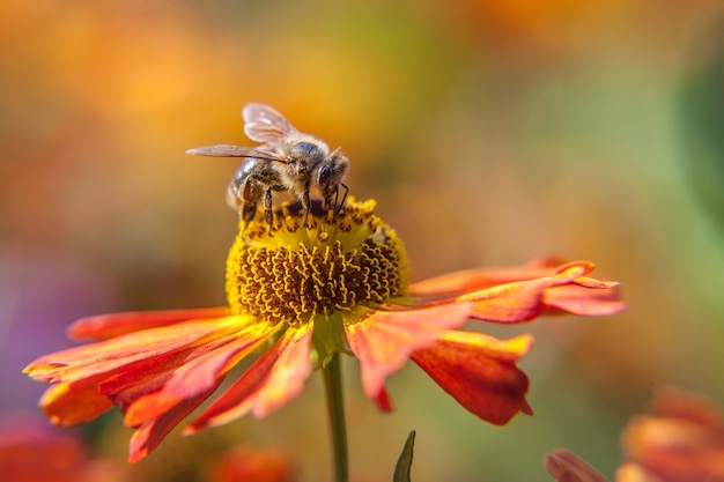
**Question:** How big is the flower at pixel <312, 325> along its longest side in cm? A rough figure will do.
**Answer:** Roughly 5 centimetres

**Question:** Say the depth of the bee at pixel <280, 165>. In cm, please. A rough figure will do.
**Answer:** Roughly 15 centimetres

